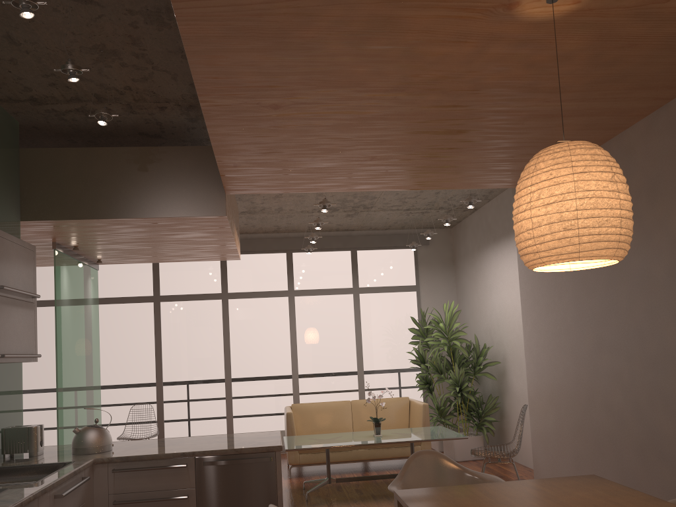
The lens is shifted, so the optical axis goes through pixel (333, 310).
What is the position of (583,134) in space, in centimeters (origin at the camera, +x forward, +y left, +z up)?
(371, -159, 112)

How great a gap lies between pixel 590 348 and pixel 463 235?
16.2 ft

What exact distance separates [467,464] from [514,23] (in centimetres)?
592

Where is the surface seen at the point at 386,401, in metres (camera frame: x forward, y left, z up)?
(7.86, -0.71, -1.24)

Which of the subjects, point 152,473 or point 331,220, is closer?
point 152,473

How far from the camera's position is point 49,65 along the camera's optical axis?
12.1 feet

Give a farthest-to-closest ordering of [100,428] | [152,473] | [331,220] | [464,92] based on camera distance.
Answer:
[331,220], [100,428], [152,473], [464,92]

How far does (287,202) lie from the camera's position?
7.34 metres

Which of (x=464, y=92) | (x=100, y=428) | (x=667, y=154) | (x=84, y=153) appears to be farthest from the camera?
(x=84, y=153)

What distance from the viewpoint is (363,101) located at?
10.0 ft

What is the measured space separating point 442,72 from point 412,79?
0.15 m

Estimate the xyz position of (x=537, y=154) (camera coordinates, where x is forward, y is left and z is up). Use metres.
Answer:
(2.14, -0.75, 0.57)

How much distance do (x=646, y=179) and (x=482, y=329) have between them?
4.92m

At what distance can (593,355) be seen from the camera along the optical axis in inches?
163

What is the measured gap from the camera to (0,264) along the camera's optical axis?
3.27 m

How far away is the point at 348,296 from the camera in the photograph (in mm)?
9159

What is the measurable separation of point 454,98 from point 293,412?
213 inches

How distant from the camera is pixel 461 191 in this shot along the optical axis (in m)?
7.21

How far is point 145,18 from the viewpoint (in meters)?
3.24

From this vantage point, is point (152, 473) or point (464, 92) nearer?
point (464, 92)

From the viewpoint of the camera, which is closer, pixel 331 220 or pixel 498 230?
pixel 498 230

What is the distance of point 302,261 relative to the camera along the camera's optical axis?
29.9 ft

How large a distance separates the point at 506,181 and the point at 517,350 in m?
2.98
